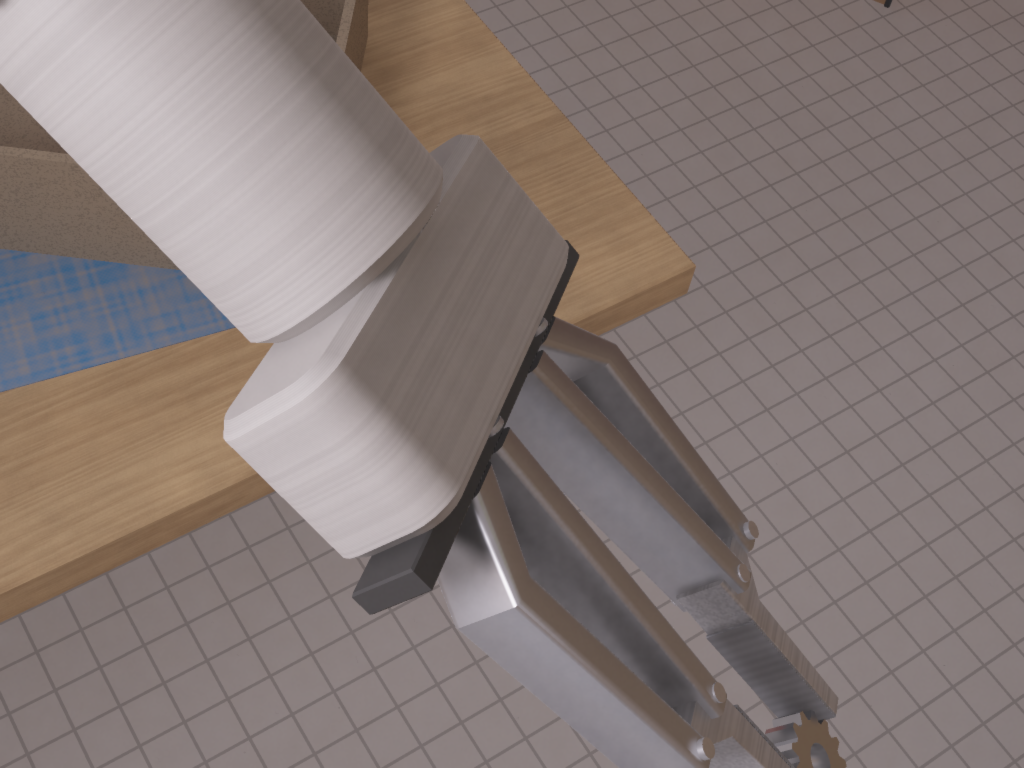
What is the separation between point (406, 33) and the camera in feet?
2.787

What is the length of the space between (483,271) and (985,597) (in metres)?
1.552

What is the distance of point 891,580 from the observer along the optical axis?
66.20 inches

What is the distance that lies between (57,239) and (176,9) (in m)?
0.517

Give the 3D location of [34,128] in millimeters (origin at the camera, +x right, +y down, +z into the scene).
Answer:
(-272, -146, 769)

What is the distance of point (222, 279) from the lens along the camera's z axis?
251 mm

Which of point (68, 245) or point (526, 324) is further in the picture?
point (68, 245)

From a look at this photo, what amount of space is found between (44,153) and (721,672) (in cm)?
113.5

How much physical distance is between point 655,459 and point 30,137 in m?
0.559

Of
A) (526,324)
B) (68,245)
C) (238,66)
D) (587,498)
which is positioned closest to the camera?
(238,66)

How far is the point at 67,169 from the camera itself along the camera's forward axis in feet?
2.190

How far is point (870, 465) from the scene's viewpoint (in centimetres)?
177.5

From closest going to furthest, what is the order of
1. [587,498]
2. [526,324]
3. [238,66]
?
[238,66]
[526,324]
[587,498]

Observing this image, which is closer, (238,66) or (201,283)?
(238,66)

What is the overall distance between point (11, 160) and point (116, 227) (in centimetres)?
6.2

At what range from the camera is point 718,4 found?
226.6 cm

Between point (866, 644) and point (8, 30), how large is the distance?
1537 millimetres

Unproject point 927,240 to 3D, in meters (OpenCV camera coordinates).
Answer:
(0.619, -0.214, 2.011)

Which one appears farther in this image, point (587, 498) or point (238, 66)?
point (587, 498)

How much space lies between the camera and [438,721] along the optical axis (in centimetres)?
152.3

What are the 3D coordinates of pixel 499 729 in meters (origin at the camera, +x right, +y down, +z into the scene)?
(-0.014, 0.390, 1.525)

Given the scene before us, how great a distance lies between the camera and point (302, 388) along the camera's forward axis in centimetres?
23.3

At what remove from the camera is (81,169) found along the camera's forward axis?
2.187 ft
